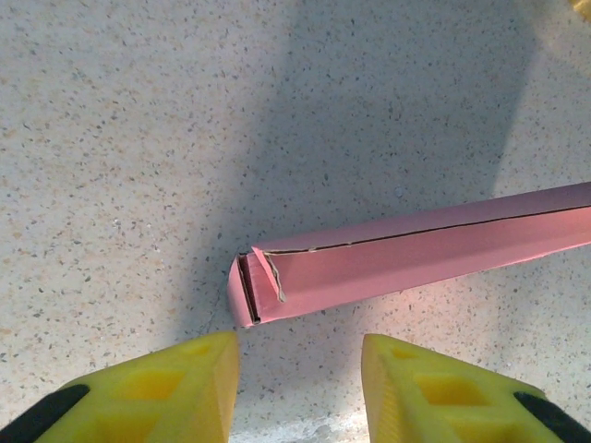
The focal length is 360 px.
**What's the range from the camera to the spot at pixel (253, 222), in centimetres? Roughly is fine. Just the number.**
27

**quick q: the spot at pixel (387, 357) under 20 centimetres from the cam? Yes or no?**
Yes

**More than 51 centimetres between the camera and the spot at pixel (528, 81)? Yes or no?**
No

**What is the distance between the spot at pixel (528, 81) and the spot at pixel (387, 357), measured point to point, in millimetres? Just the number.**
379

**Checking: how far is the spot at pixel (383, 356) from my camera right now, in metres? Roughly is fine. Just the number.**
0.08

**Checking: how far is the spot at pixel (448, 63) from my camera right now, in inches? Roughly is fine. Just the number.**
13

